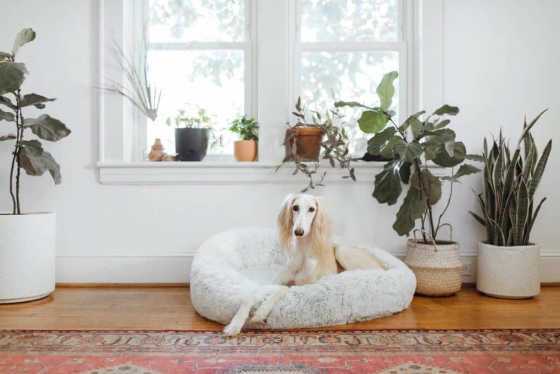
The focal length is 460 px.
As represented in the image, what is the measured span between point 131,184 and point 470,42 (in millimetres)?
2376

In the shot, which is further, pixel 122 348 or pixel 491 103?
pixel 491 103

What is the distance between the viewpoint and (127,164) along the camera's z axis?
295cm

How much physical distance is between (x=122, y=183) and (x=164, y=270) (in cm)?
62

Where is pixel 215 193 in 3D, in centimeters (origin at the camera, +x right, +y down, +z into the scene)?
(-42, 4, 301)

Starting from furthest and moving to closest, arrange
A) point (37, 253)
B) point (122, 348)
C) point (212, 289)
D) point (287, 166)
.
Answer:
point (287, 166)
point (37, 253)
point (212, 289)
point (122, 348)

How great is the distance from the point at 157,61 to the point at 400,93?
67.7 inches

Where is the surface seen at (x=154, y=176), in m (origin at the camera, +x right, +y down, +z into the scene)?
(-0.80, -0.07, 2.98)

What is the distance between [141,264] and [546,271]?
8.57ft

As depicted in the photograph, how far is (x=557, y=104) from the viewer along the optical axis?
3014 mm

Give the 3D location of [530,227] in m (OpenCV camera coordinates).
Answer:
(1.45, 0.24, 2.69)

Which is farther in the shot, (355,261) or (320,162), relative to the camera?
(320,162)

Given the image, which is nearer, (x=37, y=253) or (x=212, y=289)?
(x=212, y=289)

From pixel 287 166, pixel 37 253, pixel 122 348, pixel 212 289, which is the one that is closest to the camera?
pixel 122 348

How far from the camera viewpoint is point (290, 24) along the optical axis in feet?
10.6

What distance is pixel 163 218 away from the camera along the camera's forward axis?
9.83 feet

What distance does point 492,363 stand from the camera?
5.17 feet

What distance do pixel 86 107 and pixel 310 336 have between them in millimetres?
2074

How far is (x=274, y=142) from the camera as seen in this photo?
3.04 metres

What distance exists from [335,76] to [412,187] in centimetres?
106

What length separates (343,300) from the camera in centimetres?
204

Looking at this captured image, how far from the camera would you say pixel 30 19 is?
296 centimetres

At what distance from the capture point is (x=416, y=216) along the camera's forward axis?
2558 mm
